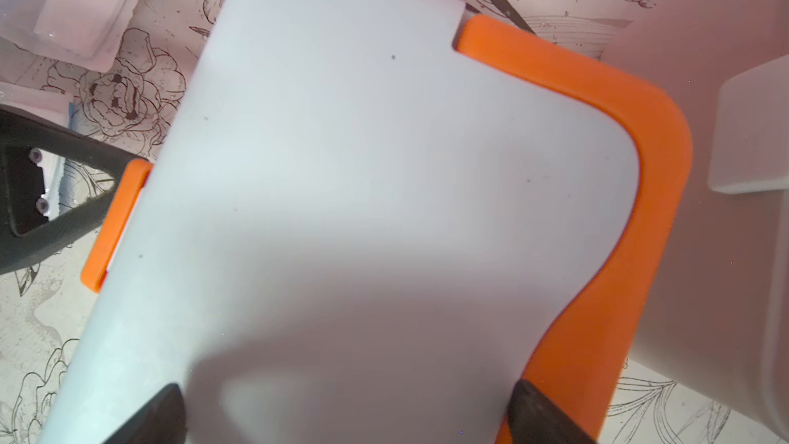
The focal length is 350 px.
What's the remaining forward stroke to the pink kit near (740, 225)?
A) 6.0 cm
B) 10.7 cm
A) 6.0 cm
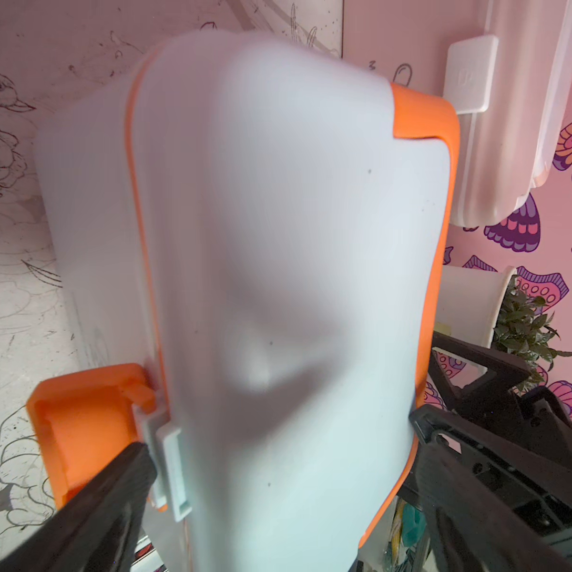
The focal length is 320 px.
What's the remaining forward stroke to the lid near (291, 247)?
1.0 cm
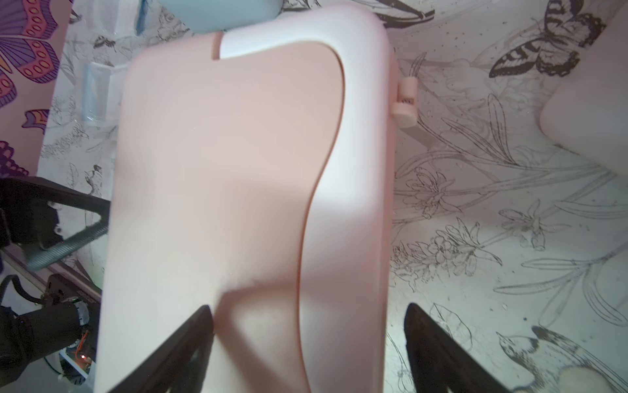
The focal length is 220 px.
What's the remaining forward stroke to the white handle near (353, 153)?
1.9 cm
